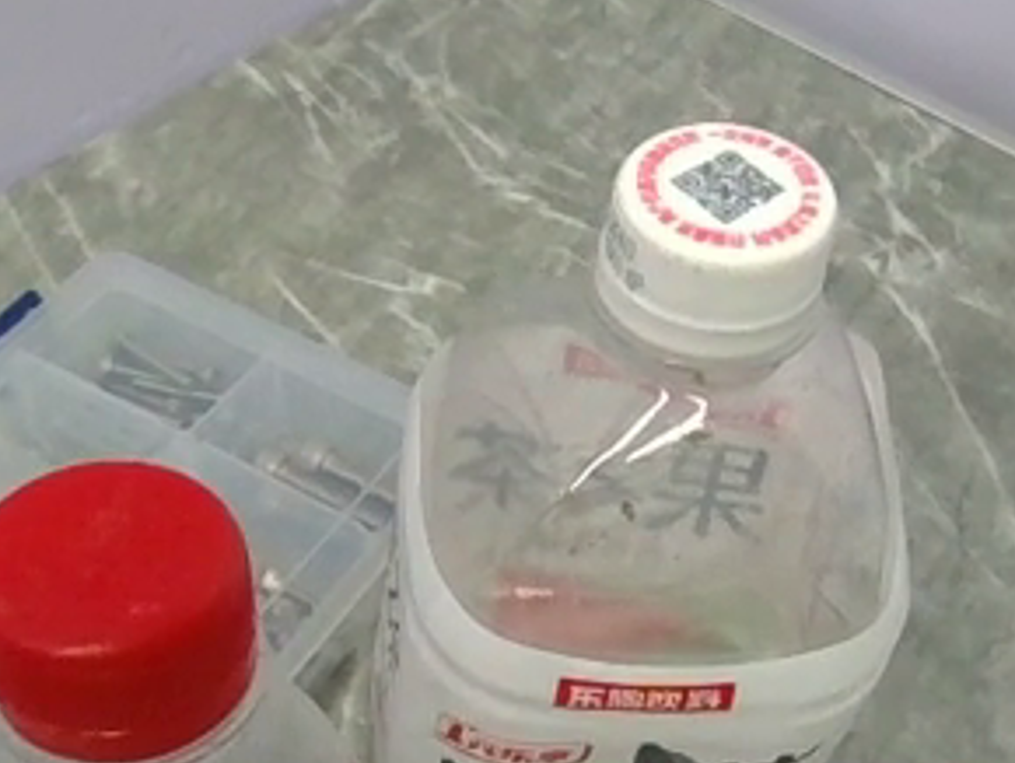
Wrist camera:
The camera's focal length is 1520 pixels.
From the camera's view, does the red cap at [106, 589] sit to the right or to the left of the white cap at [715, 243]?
Left.

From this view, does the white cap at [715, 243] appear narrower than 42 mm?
Yes.

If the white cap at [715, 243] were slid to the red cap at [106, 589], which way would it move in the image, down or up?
Down.

